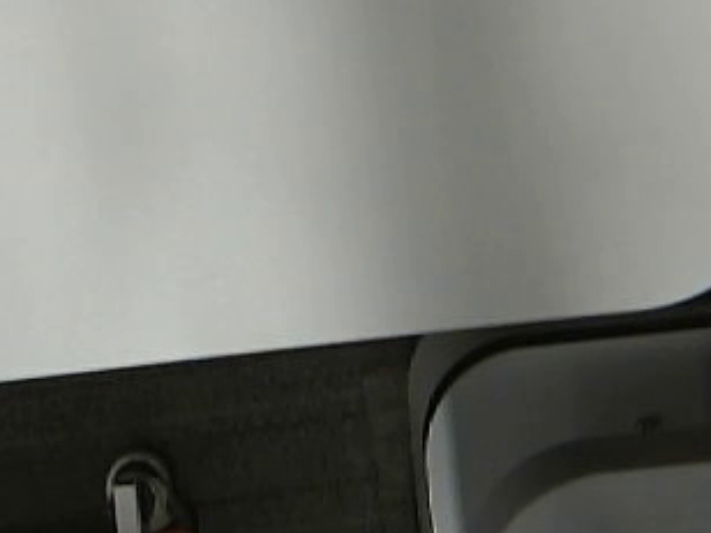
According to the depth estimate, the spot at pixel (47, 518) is 44.1 in from the camera.
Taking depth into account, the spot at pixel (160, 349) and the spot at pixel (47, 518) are 35.1 in apart.
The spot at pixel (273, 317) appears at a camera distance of 11.5 in.
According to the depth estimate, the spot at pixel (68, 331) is 11.4 in from the camera.
